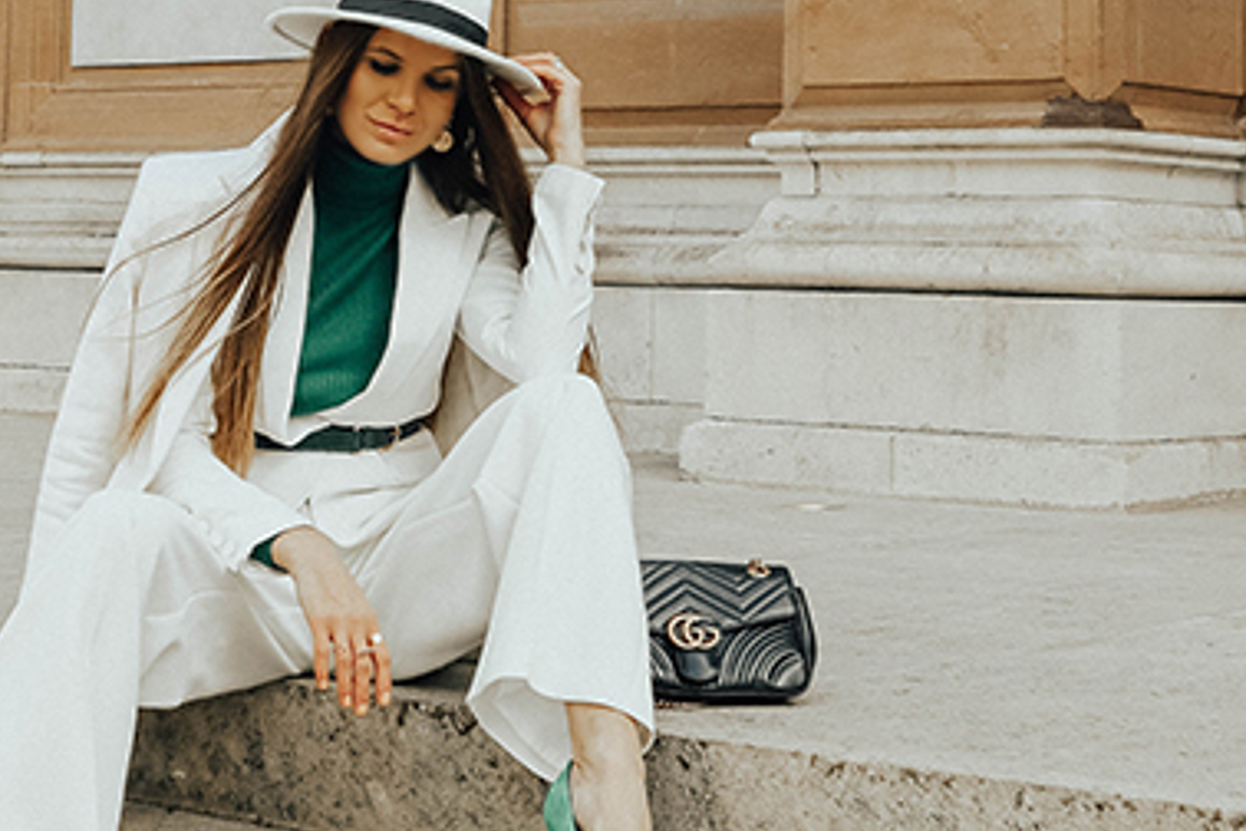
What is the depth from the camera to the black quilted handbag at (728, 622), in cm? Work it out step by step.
Edges: (649, 632), (816, 633)
Physical size across the view ≈ 24.5 cm
Size in the image = sqrt((816 - 649)^2 + (633 - 632)^2) = 167 px
Focal length ≈ 2920 px
Distance = focal length * physical size / size in the image = 2920 * 24.5 / 167 = 428.4 cm
